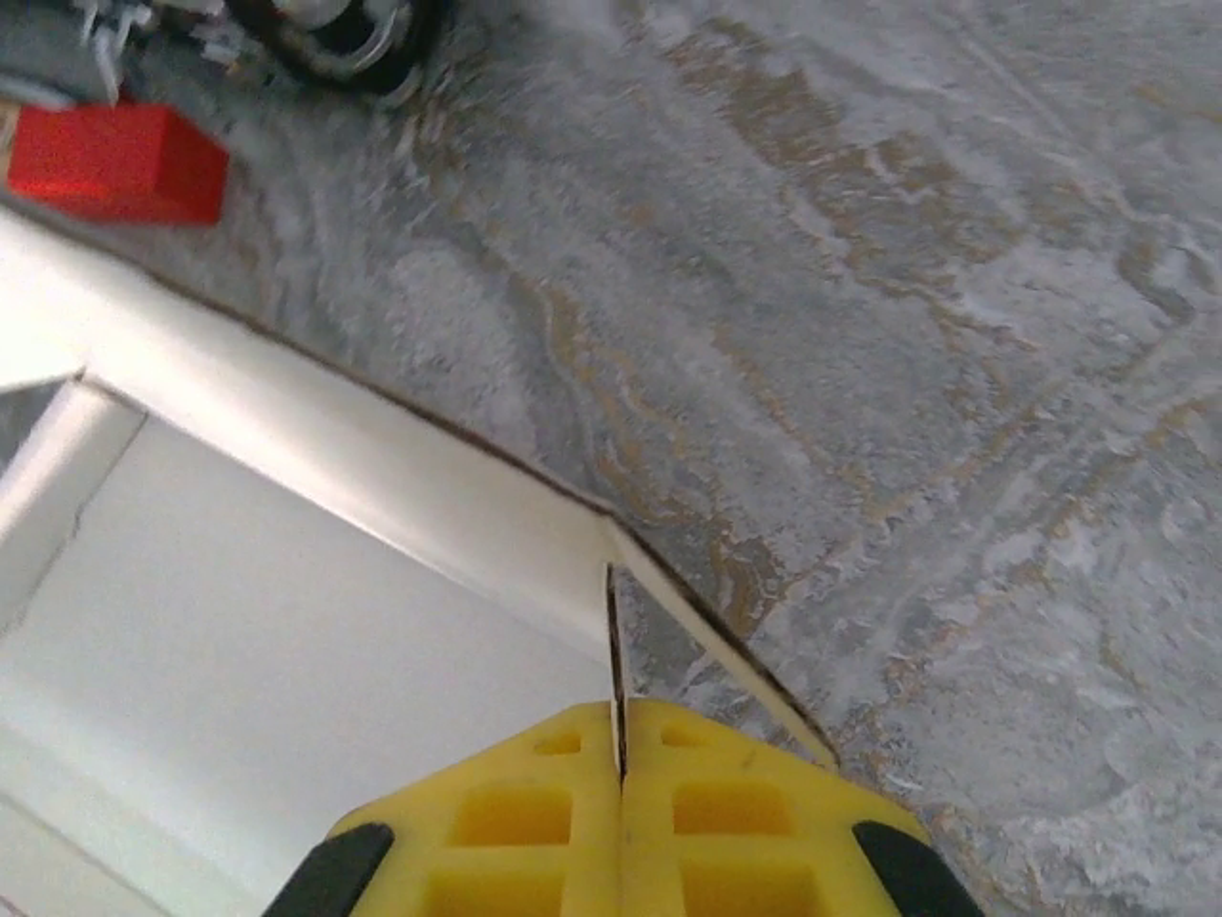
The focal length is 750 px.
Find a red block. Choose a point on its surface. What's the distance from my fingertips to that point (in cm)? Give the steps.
Where the fingertips would meet: pixel (622, 741), depth ~ 9.3 cm
Red block: pixel (134, 163), depth ~ 24.1 cm
Forward = object depth - fingertip depth = 24.1 - 9.3 = 14.8 cm
Right of the fingertips ~ -15.8 cm
Down from the fingertips ~ -13.2 cm
Straight-line distance = sqrt(forward**2 + right**2 + down**2) = sqrt(14.8**2 + (-15.8)**2 + (-13.2)**2) = 25.4 cm
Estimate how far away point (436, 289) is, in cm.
24.9
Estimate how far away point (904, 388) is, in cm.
21.7
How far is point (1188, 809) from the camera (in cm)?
19.3
